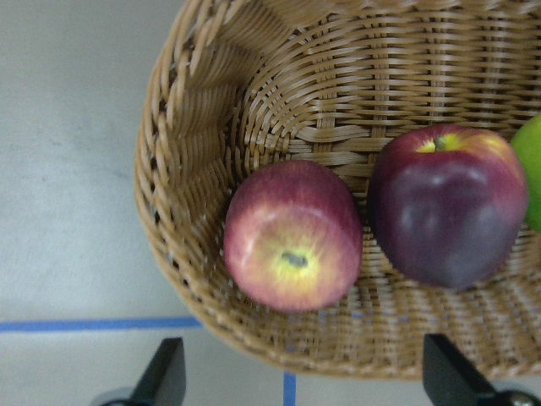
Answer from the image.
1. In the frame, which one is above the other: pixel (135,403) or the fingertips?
The fingertips appear above pixel (135,403) in the frame.
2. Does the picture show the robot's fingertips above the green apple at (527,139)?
No.
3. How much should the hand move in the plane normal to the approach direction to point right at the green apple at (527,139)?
About 131 mm to the right and 86 mm up.
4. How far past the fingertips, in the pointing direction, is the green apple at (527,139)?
Roughly 70 mm.
